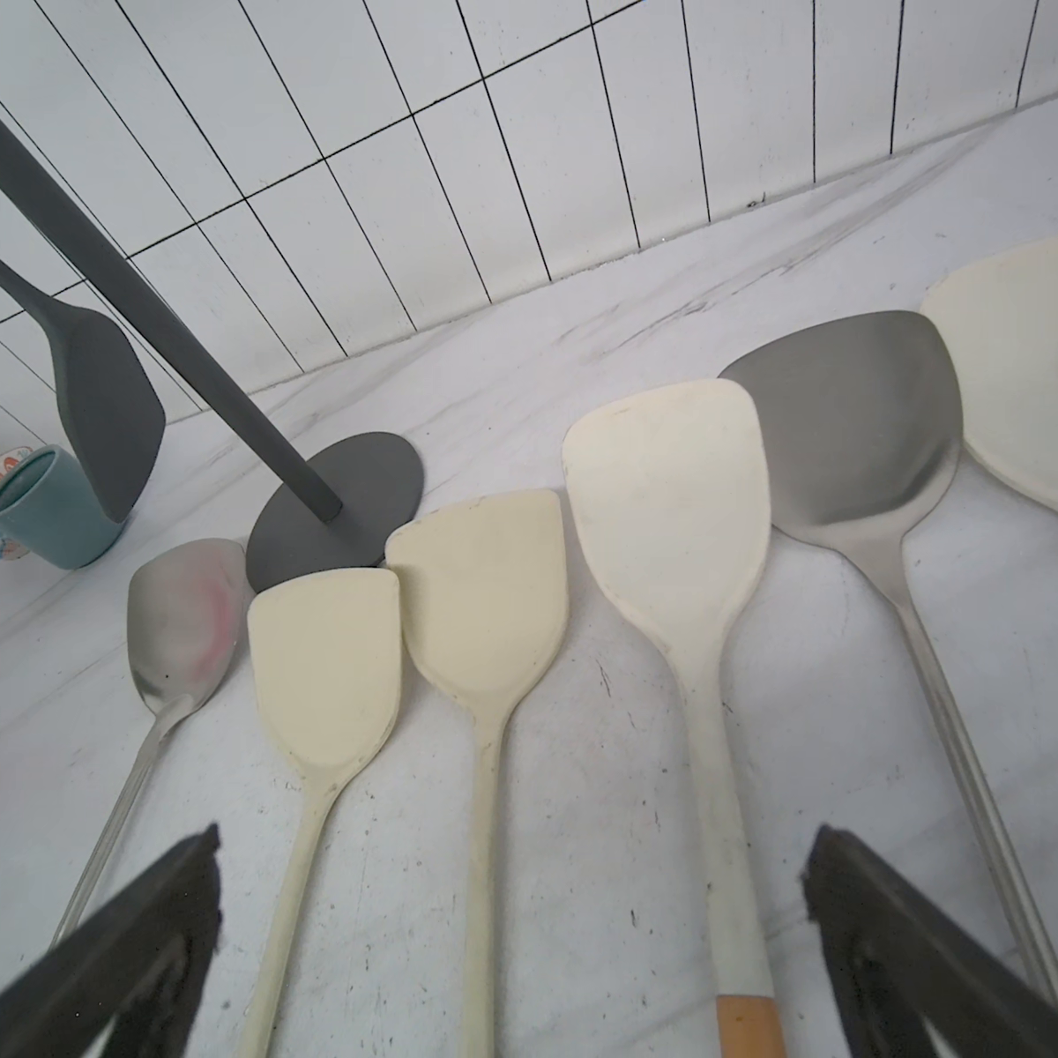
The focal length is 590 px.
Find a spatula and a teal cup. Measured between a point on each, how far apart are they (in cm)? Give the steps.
Spatula: at (663, 457), depth ~ 27.9 cm
Teal cup: at (40, 504), depth ~ 46.0 cm
Offset in the image plane ~ 43.9 cm
Depth offset = 46.0 - 27.9 = 18.1 cm
Total distance = sqrt(offset in the image plane**2 + depth offset**2) = sqrt(43.9**2 + 18.1**2) = 47.5 cm
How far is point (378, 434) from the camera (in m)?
0.447
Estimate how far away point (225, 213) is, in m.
0.487
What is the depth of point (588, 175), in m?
0.452
